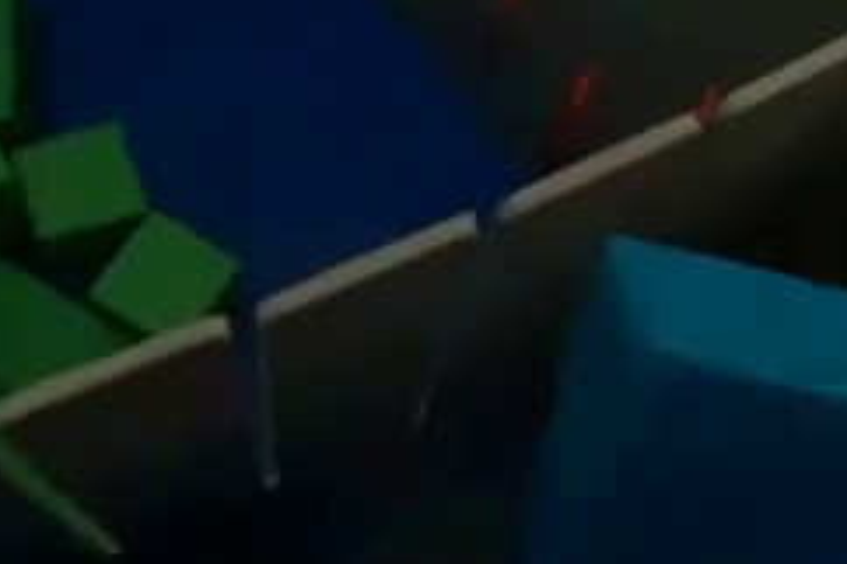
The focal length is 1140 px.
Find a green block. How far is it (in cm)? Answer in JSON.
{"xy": [166, 278], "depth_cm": 30.0}
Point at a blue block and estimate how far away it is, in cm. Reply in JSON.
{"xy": [796, 446], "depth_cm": 7.0}
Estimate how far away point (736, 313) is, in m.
0.078
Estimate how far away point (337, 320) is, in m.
0.144
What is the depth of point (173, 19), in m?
0.362
